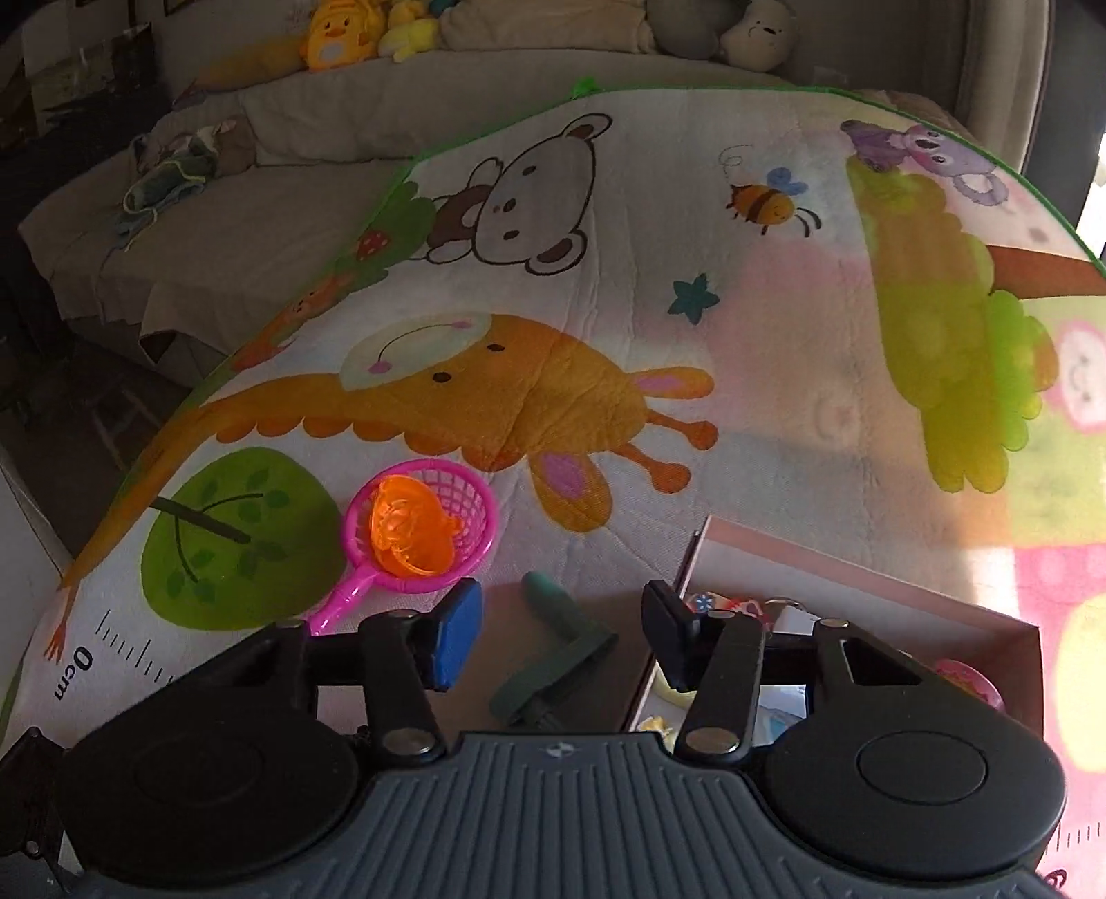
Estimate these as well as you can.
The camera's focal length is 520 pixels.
What gripper opening do I need for the orange toy? Tell me briefly. Answer: Looks like 4.7cm.
What depth would a depth sensor at the camera report for the box? Tell me briefly. Answer: The camera is 20.0cm from the box.
the depth at the orange toy? Tell me briefly. Answer: I'd say 25.8cm.
